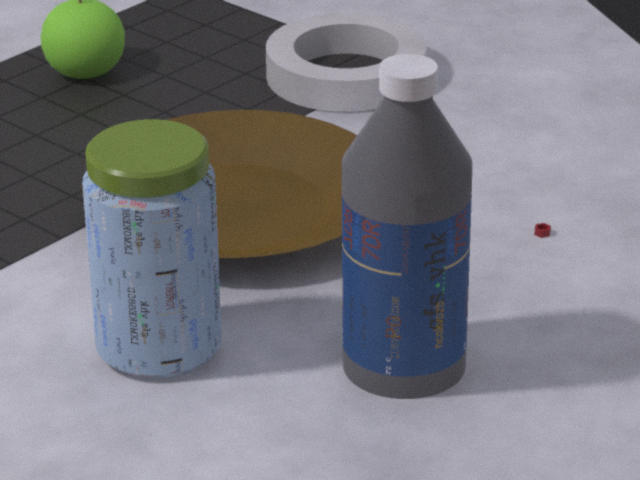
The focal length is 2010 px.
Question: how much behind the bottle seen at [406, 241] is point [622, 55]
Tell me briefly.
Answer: 429 mm behind.

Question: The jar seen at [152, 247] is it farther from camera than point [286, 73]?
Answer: no

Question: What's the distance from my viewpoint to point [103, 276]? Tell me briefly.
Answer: Approximately 1096 mm.

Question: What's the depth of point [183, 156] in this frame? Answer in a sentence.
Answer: I'd say 1073 mm.

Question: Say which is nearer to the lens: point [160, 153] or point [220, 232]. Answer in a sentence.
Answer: That would be point [160, 153].

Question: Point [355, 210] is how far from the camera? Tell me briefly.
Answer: 1060 mm from the camera.

